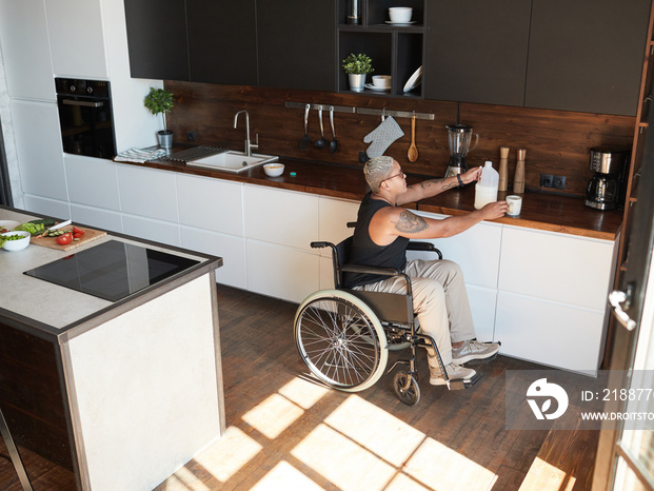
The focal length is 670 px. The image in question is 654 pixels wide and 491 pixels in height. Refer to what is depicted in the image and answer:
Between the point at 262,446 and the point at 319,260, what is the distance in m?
1.35

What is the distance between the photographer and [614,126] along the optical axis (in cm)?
347

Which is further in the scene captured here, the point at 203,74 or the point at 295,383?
the point at 203,74

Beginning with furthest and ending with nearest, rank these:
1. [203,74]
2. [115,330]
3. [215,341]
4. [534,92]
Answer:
[203,74]
[534,92]
[215,341]
[115,330]

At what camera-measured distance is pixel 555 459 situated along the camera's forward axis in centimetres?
285

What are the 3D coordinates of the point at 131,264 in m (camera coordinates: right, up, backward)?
(-0.80, -0.08, -2.74)

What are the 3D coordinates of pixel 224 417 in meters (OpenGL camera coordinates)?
(-0.46, -0.78, -3.04)

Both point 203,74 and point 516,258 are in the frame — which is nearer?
point 516,258

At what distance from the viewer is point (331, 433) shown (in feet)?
10.0

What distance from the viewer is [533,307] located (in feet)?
11.3

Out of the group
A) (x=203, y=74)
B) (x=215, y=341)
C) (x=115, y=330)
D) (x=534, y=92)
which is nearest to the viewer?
(x=115, y=330)

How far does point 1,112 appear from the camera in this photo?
507 centimetres

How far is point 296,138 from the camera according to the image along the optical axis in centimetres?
458

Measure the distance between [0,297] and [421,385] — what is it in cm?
202

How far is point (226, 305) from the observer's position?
14.3 feet

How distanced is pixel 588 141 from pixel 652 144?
1989 mm

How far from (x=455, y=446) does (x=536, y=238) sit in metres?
1.11

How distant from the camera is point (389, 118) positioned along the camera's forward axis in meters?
4.15

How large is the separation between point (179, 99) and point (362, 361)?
2.56 meters

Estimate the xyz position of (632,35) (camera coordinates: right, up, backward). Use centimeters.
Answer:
(142, 98, -307)

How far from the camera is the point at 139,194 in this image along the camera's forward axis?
4693mm

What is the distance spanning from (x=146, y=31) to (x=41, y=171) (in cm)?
145

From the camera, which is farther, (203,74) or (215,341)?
(203,74)
